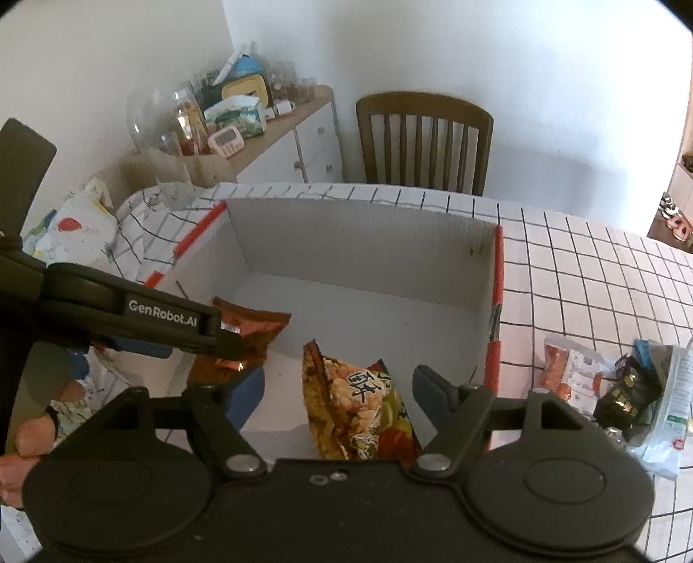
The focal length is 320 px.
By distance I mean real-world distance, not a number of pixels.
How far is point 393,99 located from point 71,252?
94.2 cm

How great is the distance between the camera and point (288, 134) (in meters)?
0.73

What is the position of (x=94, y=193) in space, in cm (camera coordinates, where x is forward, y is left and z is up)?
(48.6, 49.6, 20.5)

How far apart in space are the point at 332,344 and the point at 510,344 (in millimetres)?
170

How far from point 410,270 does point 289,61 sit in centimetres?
98.5

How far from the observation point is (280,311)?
33.9 cm

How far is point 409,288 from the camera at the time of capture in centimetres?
31.1

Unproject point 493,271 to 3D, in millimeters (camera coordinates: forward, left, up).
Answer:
(214, -110, 17)

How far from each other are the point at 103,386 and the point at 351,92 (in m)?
1.04

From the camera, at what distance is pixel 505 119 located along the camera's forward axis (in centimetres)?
80.8

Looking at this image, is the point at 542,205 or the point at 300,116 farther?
the point at 542,205

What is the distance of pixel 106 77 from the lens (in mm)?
487

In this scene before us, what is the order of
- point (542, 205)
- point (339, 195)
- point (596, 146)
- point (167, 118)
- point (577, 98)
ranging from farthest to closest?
point (542, 205) > point (596, 146) > point (577, 98) > point (167, 118) > point (339, 195)

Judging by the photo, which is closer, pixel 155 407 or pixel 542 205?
pixel 155 407

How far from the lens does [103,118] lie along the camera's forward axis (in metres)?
0.53

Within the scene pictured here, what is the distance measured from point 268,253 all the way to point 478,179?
30.52 inches

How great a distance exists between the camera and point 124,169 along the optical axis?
614mm

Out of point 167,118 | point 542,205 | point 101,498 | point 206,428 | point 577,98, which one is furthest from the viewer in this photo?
point 542,205

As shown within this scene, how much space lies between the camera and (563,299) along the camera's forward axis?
0.30 metres

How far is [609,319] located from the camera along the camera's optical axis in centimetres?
26.6

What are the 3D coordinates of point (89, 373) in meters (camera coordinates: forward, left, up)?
(0.264, 0.271, -0.085)

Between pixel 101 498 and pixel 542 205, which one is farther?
pixel 542 205

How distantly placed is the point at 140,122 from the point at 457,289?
72.0 cm
